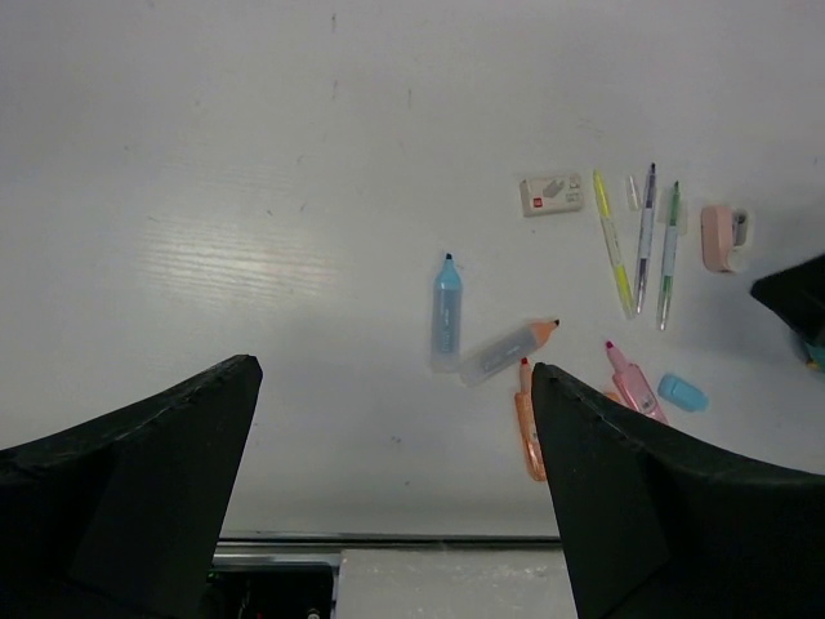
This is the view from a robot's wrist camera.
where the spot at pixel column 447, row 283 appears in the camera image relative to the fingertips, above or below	above
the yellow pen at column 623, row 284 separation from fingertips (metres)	0.391
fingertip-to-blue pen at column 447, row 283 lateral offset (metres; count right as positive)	0.035
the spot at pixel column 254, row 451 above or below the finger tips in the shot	below
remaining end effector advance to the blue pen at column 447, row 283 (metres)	0.216
